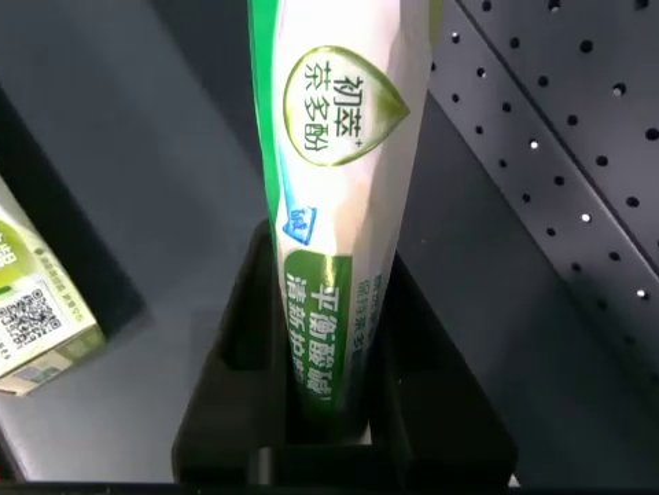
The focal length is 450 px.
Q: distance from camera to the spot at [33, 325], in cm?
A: Approximately 13.6 cm
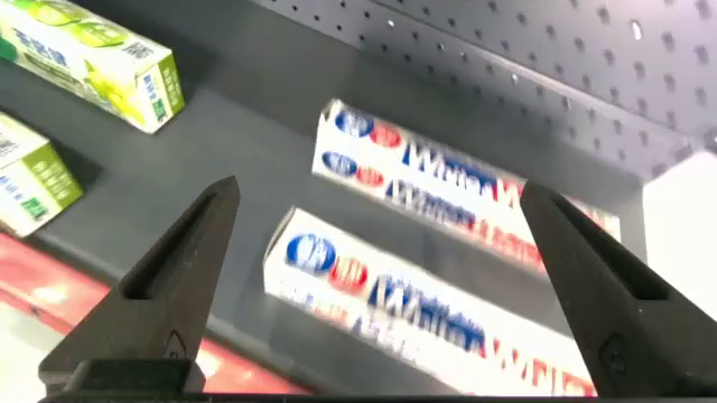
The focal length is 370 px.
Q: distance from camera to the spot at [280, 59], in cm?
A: Approximately 33.8 cm
